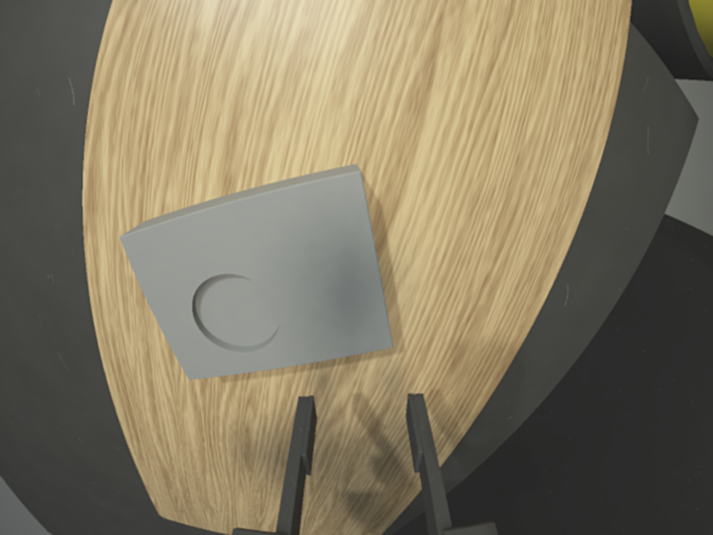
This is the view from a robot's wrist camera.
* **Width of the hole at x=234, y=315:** 38 mm
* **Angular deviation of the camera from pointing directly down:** 24 degrees
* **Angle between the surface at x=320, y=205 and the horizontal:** 0 degrees
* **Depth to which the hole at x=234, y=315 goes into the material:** 4 mm
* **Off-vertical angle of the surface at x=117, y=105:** 90 degrees
